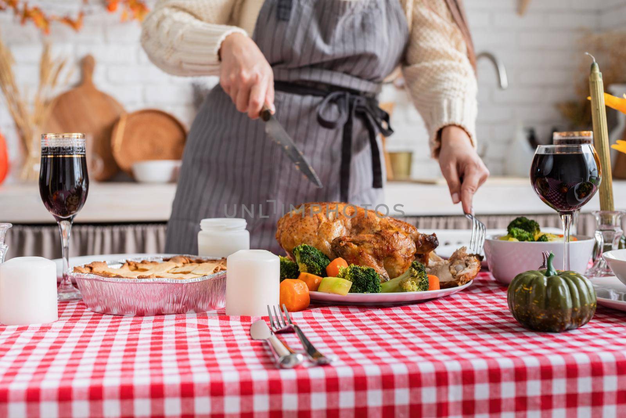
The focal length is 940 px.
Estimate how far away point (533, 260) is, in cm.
138.9
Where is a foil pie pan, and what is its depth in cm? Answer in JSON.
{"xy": [152, 293], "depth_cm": 119.4}
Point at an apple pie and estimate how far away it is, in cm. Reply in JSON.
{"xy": [156, 268], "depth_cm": 130.8}
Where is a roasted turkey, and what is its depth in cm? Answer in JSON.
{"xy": [355, 236], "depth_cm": 136.3}
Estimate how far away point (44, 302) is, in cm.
117.4
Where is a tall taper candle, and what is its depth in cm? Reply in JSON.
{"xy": [601, 135], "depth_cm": 149.4}
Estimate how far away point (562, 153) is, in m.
1.26
